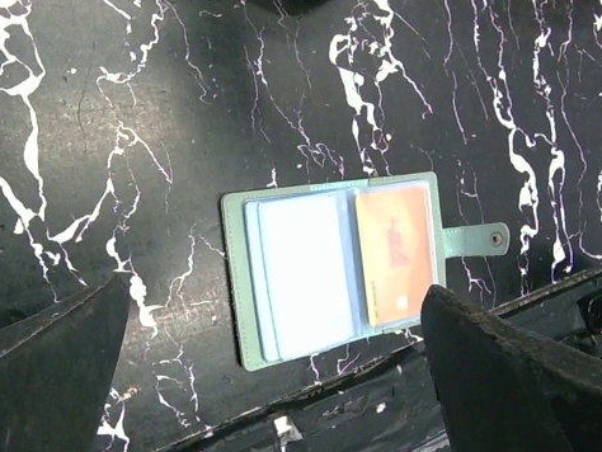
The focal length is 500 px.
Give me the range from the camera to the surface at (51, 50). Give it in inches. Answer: 9.5 inches from the camera.
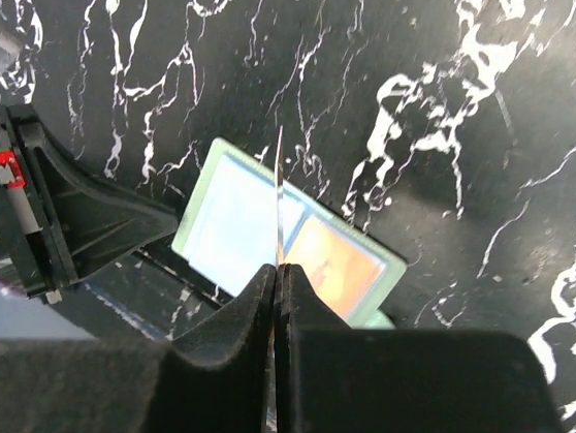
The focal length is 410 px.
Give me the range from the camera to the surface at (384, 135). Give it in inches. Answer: 9.6 inches from the camera.
